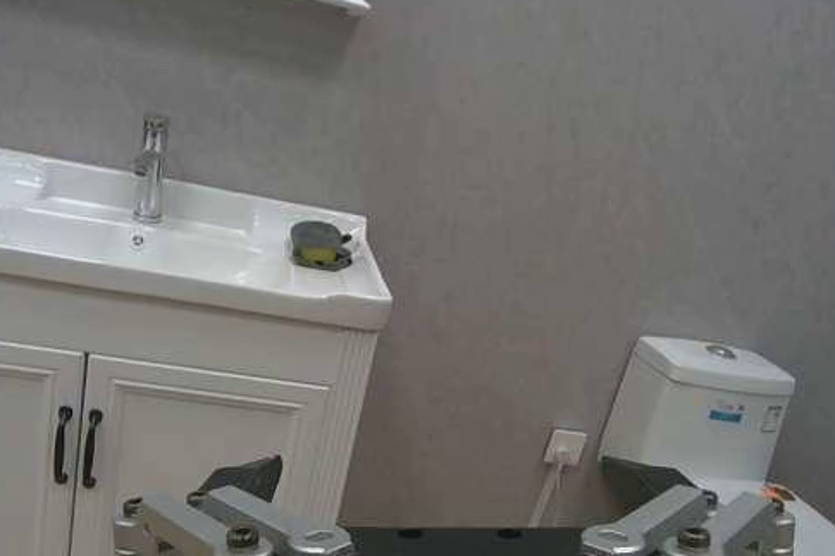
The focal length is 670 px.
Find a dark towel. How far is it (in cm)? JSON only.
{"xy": [321, 243], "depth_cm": 116.7}
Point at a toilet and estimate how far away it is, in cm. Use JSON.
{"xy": [761, 463], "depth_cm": 147.7}
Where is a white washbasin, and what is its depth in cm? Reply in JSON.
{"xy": [23, 224], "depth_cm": 112.6}
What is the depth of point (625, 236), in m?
1.456
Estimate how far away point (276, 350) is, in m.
0.927
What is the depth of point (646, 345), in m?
1.495
